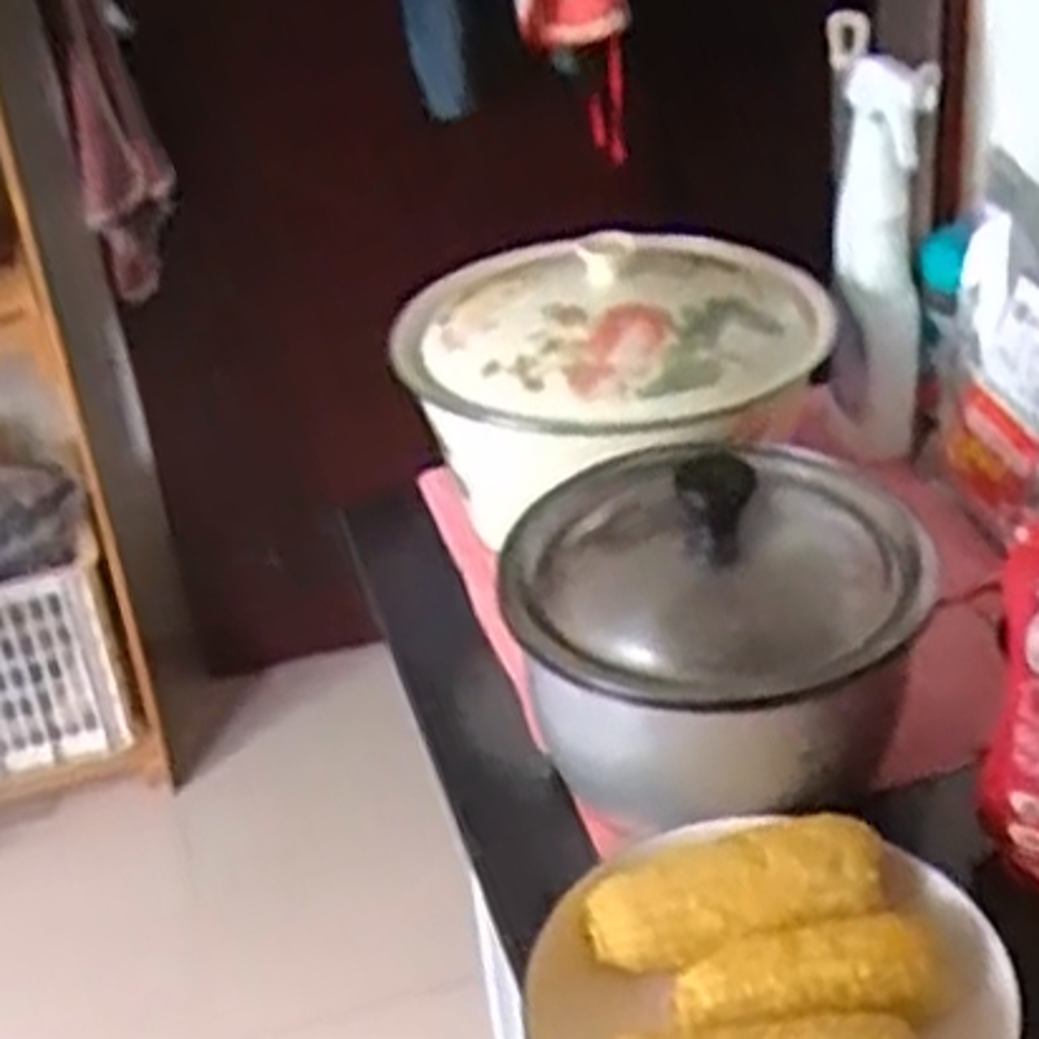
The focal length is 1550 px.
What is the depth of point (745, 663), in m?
0.711
